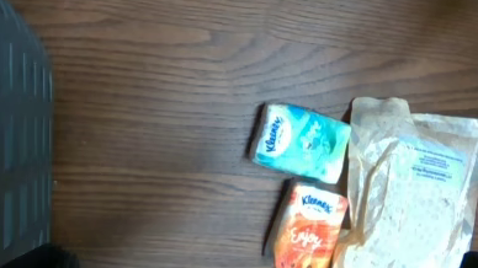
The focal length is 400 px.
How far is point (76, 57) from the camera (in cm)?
32.0
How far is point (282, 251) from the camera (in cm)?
32.8
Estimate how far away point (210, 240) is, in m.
0.34
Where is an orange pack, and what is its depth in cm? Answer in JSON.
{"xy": [314, 208], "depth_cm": 33.3}
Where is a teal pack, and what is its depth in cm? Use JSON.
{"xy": [303, 138], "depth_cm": 32.8}
